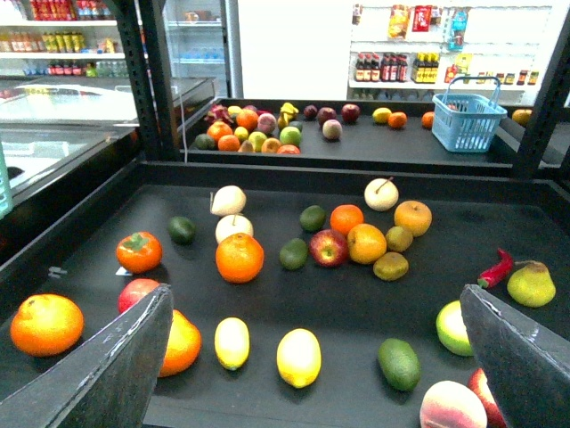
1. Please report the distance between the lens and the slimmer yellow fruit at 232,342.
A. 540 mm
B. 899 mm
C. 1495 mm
A
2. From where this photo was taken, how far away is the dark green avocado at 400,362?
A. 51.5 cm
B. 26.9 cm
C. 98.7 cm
A
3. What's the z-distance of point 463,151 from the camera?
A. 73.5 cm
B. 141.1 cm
B
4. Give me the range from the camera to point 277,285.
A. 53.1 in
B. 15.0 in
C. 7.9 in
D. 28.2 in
D
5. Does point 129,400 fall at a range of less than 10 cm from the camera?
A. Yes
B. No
A
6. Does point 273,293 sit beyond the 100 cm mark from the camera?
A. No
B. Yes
A
